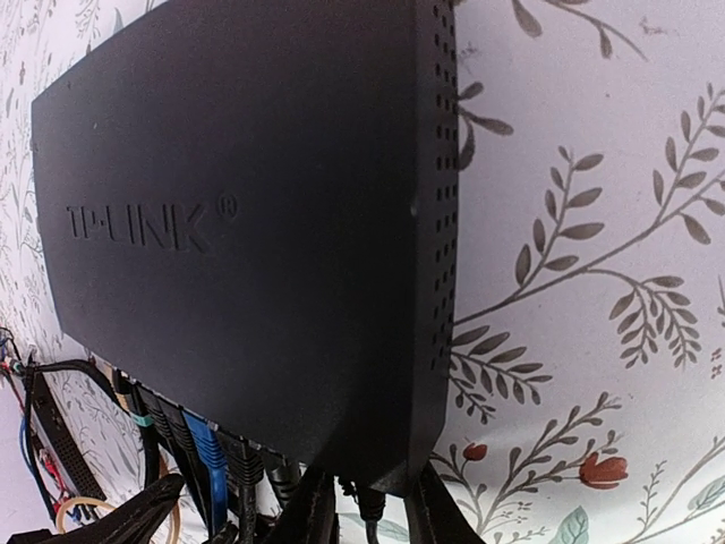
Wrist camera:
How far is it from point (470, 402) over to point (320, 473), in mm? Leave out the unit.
37
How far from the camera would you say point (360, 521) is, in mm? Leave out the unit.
111
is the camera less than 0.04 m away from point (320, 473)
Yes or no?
no
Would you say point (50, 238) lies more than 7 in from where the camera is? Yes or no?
no
